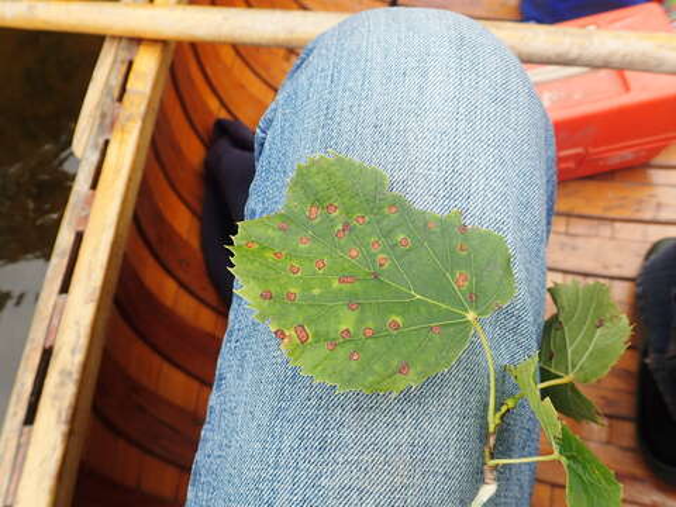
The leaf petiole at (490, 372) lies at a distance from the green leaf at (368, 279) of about 7.2 centimetres.
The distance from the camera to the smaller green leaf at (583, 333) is 51.5 centimetres.
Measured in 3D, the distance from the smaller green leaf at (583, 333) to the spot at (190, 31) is 36.2 centimetres.
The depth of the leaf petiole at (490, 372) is 41.8 centimetres.
